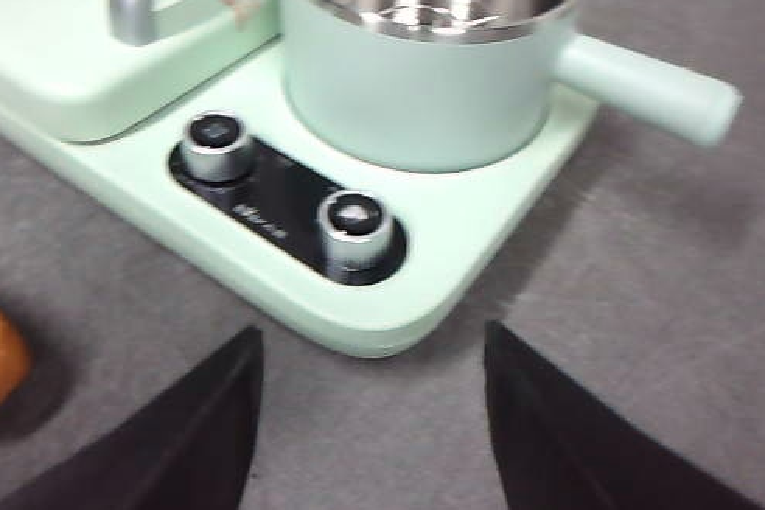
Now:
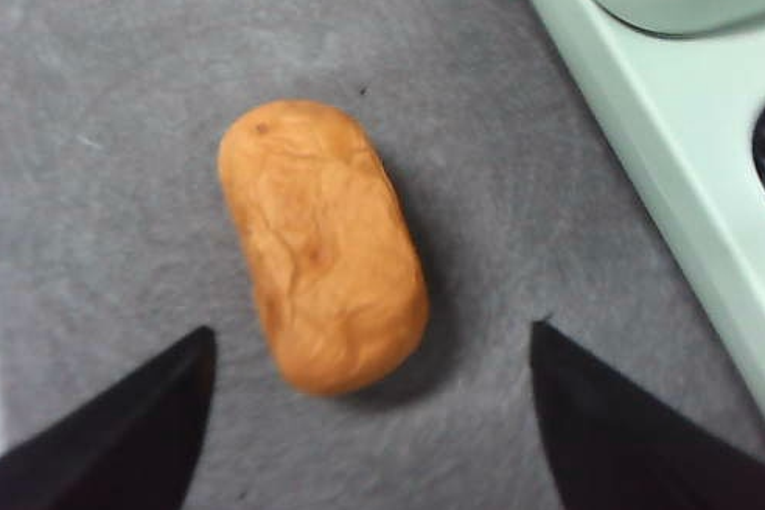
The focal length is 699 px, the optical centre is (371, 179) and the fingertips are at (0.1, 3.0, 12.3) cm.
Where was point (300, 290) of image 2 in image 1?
out of view
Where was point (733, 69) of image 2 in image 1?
[149, 143]
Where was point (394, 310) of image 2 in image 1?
out of view
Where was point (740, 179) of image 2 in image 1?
[170, 190]
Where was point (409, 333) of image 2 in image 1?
[8, 354]
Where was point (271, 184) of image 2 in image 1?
out of view
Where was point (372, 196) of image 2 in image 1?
out of view
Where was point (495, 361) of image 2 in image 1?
[98, 367]
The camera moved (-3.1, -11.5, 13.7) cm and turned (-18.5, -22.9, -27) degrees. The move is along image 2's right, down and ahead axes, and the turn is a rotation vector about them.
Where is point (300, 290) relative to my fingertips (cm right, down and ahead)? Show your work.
Match in image 1: out of view, so can't triangulate
Estimated depth ≈ 18.3 cm
Right of the camera = (x - centre x) * depth / focal length = (300 - 371) * 18.3 / 699 = -1.9 cm
Down from the camera = (y - centre y) * depth / focal length = (290 - 179) * 18.3 / 699 = 2.9 cm
From the fingertips = (right, down, depth) - fingertips = (-1.9, 2.9, 18.3) - (0.1, 3.0, 12.3) = (-2.0, -0.1, 6.0) cm
Between the fingers? no
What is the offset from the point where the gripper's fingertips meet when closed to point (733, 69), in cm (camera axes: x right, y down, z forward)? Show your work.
Match in image 1: (149, 143)
Lens distortion: small
With the camera's turn undone = (149, 143) rotated by (18.5, 22.9, 27) degrees = (519, -122)
Disparity in x = 519 - 733 = -214 px
Pixels from centre = 519 - 371 = 148 px
Depth = (focal length * move right - pixels from centre * move ahead) / disparity = (699 * (-3.1) - 148 * 13.7) / (-214) = (-2166.9 - 2027.6) / (-214) = -4194.5 / (-214) = 19.6 cm
Right of the camera = (x - centre x) * depth / focal length = (733 - 371) * 19.6 / 699 = 10.2 cm
Down from the camera = (y - centre y) * depth / focal length = (69 - 179) * 19.6 / 699 = -3.1 cm
From the fingertips = (right, down, depth) - fingertips = (10.2, -3.1, 19.6) - (0.1, 3.0, 12.3) = (10.1, -6.1, 7.3) cm
Between the fingers? no
